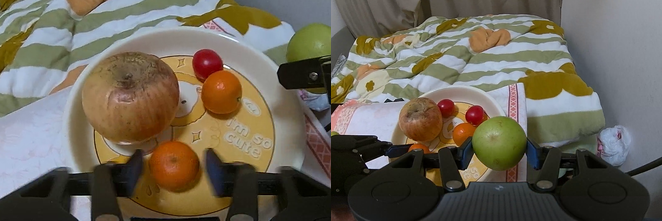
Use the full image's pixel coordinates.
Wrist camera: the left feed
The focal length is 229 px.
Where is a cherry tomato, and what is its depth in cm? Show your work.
Position in the image: (207, 63)
Opposite edges: (193, 70), (218, 54)
Span in pixels = sqrt((218 - 193)^2 + (70 - 54)^2) = 30 px
Real span ≈ 2.9 cm
Distance = focal length * real span / span in pixels = 229 * 2.9 / 30 = 22.1 cm
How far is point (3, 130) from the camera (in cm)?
19.6
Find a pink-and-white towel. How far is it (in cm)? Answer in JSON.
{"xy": [7, 150], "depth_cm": 18.2}
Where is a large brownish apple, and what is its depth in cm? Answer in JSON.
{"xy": [129, 98], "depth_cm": 14.0}
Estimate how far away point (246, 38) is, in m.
0.414
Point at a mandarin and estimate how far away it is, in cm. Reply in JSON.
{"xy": [221, 92], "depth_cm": 18.4}
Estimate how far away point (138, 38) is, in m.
0.223
